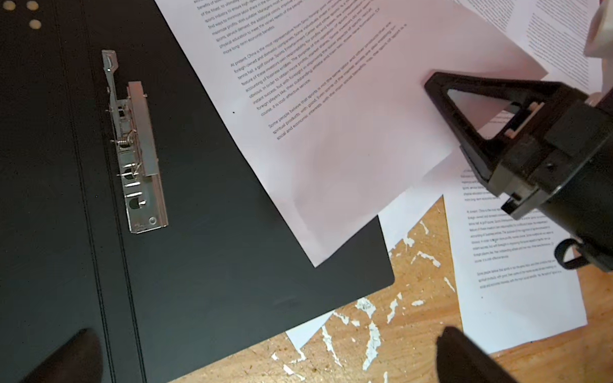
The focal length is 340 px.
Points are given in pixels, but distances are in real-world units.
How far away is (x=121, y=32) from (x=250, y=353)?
0.888ft

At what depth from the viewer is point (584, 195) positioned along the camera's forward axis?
0.773 feet

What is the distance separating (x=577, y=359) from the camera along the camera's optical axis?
1.576 ft

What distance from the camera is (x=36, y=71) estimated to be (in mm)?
229

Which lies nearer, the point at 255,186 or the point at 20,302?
the point at 20,302

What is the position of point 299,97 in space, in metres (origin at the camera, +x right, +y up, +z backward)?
(-0.008, 0.087, -0.333)

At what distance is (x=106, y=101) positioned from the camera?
0.824 ft

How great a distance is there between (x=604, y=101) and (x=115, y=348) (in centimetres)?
35.9

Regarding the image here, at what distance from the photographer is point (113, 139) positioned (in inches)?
9.85

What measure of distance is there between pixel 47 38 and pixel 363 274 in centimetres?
33.2

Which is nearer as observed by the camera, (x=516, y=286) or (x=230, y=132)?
(x=230, y=132)

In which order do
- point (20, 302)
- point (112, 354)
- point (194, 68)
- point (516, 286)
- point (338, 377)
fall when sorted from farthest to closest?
point (516, 286) > point (338, 377) > point (194, 68) > point (112, 354) > point (20, 302)

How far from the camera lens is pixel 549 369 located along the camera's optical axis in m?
0.455

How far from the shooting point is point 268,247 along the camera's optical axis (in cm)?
30.5

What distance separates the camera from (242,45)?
31.0 centimetres

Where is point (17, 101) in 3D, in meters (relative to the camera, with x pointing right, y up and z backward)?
(-0.212, 0.061, -0.222)

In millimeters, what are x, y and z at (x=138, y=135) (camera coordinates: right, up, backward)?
(-135, 42, -257)

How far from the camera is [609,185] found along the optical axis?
230 mm

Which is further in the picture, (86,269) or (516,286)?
(516,286)

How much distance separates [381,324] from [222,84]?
259mm

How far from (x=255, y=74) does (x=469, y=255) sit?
0.300m

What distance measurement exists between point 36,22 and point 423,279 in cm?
41.4

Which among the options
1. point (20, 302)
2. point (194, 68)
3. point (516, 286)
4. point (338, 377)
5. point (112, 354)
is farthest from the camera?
point (516, 286)
